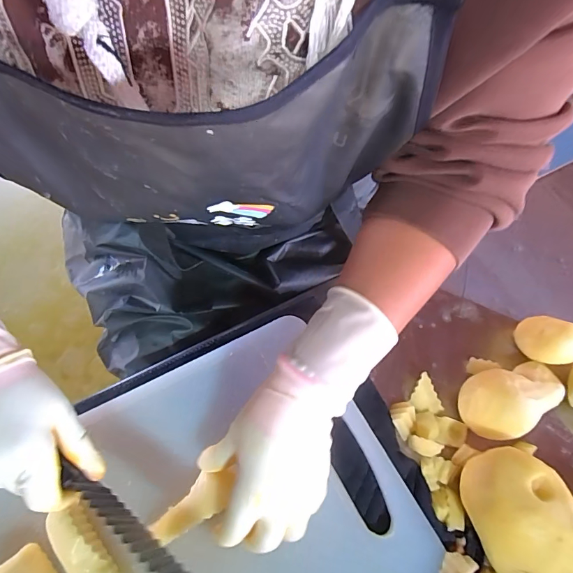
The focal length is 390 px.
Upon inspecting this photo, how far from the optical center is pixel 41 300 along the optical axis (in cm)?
79.5

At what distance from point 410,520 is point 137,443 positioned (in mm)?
244

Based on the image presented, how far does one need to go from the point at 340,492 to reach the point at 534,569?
15.0 centimetres

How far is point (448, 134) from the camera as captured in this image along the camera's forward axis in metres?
0.25

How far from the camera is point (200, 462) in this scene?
30.5 cm

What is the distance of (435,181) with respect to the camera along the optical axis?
0.27m

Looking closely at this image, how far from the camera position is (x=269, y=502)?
0.25 meters

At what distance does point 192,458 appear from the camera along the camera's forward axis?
32.5 centimetres

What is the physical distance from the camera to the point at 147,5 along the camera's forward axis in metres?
0.19

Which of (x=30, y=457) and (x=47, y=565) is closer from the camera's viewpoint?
(x=30, y=457)

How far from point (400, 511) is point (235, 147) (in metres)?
0.31

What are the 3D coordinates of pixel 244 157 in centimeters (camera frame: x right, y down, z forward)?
(-2.1, -6.1, 19.6)

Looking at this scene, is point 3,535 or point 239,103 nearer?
point 239,103

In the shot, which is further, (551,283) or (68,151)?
(551,283)

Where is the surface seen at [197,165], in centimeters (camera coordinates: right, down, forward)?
(-4.5, -5.9, 20.0)

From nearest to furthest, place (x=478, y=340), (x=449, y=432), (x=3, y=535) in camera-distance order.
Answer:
(x=3, y=535), (x=449, y=432), (x=478, y=340)

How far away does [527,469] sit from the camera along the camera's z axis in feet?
0.99

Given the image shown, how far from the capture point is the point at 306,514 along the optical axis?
0.27 m

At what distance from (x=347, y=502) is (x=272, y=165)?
0.28m

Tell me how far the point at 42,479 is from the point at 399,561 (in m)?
0.28

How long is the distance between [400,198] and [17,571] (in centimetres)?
38.4

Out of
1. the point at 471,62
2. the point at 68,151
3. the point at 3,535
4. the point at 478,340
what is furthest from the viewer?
the point at 478,340

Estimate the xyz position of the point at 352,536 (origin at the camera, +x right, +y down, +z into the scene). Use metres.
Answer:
(0.056, 0.210, 0.309)
